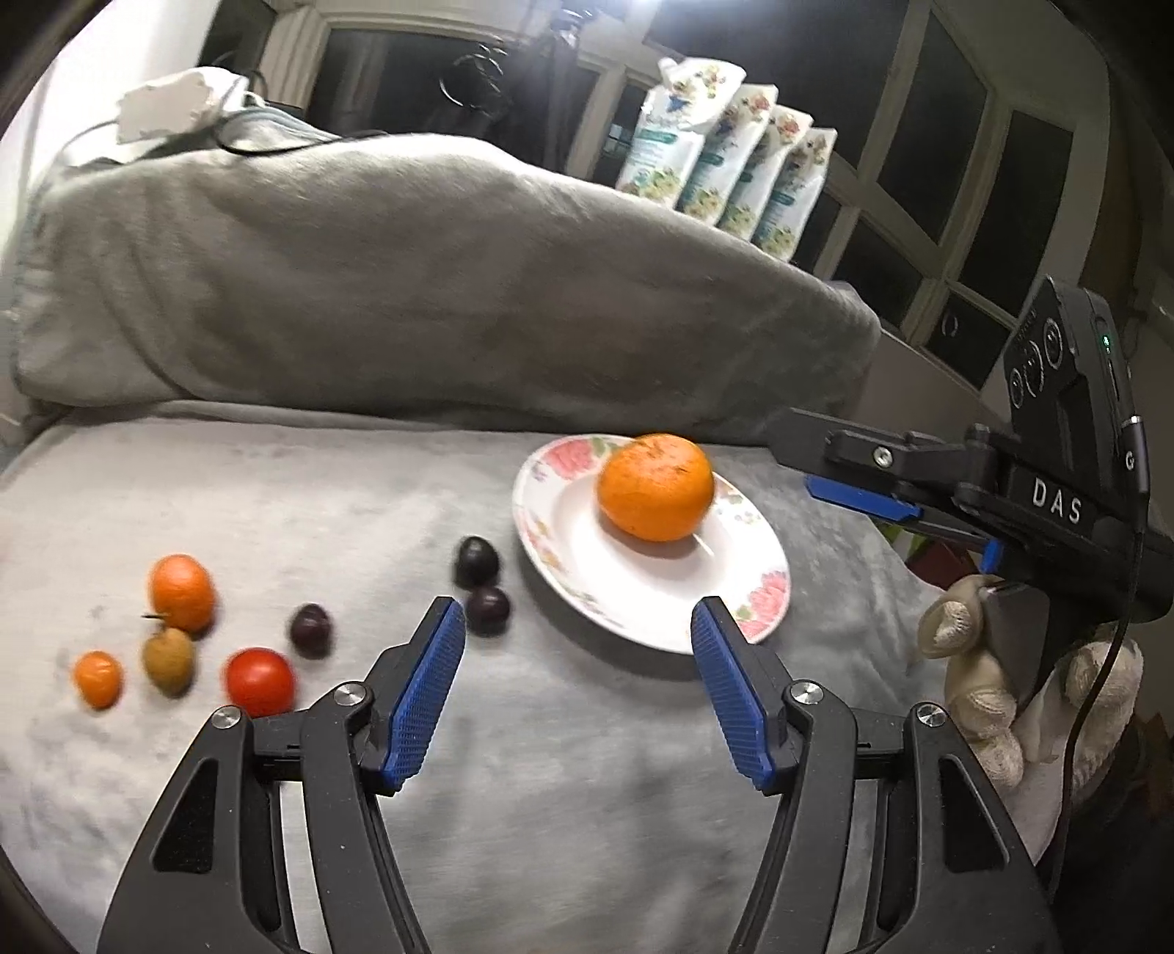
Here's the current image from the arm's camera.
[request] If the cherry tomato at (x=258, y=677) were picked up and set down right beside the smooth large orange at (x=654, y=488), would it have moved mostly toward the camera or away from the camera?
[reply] away from the camera
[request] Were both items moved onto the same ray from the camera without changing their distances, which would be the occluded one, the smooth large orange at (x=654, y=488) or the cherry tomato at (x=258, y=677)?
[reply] the smooth large orange
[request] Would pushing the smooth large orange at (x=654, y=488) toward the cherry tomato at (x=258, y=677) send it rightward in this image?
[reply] no
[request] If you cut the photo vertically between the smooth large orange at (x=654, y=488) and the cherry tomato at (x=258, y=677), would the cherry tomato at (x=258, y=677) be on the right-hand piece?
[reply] no
